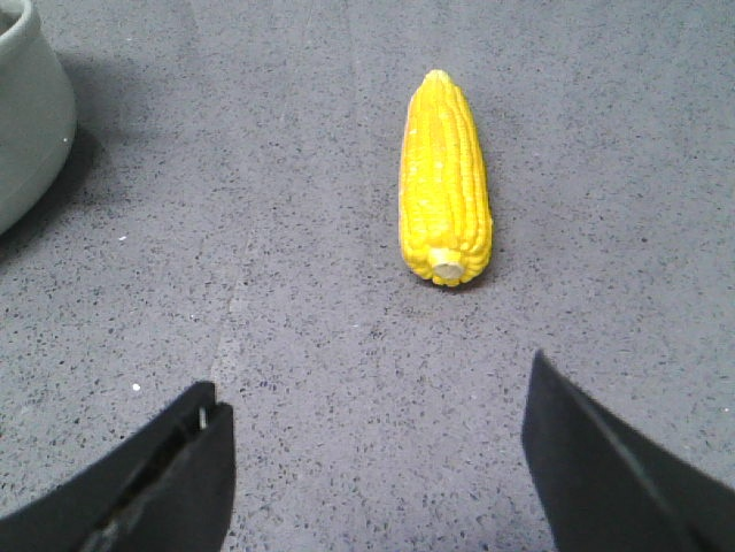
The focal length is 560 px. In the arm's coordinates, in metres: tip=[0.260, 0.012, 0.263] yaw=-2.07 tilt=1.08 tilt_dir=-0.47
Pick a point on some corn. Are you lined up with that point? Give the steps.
Corn: at (442, 198)
Going straight down, the gripper lands: below the image
Error right in the image ≈ 0.032 m
Error up in the image ≈ 0.170 m
Image right, in the arm's axes = (cos(yaw), sin(yaw)) = (cos(-2.07), sin(-2.07)) = (-0.479, -0.878)
Image up, in the arm's axes = (-sin(yaw), cos(yaw)) = (0.878, -0.479)
Move = error right × image right + error up × image up = 0.032 × (-0.479, -0.878) + 0.170 × (0.878, -0.479) = (0.134, -0.110) m
Goal = tip + move = (0.260, 0.012) + (0.134, -0.110) = (0.394, -0.098) m
Length of the move = √(0.134² + (-0.110)²) = 0.173 m
Lined up (within 0.02 m)? 0.173 ≥ 0.02, so no
